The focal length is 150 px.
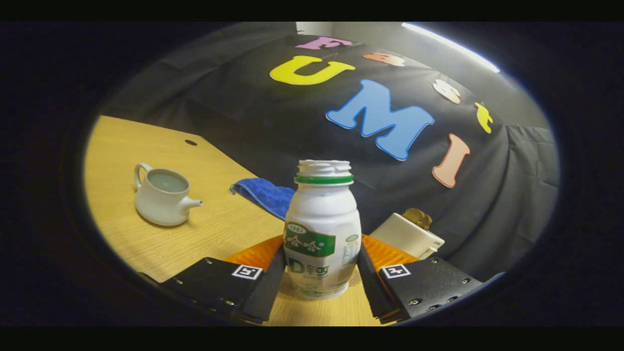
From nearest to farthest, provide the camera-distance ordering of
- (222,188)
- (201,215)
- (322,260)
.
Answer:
(322,260)
(201,215)
(222,188)

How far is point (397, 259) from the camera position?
79 mm

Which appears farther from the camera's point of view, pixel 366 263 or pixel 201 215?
pixel 201 215

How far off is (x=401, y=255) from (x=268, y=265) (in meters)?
0.099

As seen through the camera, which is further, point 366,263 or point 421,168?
point 421,168

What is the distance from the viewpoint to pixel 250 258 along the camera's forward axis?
0.086 meters

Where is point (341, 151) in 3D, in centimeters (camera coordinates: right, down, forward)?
(10.2, -9.6, 50.9)

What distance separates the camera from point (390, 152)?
0.495 m

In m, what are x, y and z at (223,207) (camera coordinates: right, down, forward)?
(-0.172, 0.068, 0.247)

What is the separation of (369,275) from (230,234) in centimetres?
20.9

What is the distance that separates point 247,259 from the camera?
0.085 meters

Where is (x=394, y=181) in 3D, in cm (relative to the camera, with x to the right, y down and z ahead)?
(30.7, 2.2, 50.2)

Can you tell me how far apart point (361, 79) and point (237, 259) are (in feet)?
2.298

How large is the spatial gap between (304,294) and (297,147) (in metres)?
0.488

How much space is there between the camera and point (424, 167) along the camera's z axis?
0.487 m

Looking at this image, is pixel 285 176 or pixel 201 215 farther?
pixel 285 176

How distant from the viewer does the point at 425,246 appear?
0.879 feet

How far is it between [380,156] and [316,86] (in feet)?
1.279

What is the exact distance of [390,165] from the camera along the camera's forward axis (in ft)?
1.639

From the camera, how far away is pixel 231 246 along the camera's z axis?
0.168 metres

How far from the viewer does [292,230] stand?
9.7 centimetres

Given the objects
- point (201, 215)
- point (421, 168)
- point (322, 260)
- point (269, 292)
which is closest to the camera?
point (269, 292)

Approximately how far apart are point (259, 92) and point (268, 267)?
0.687 m
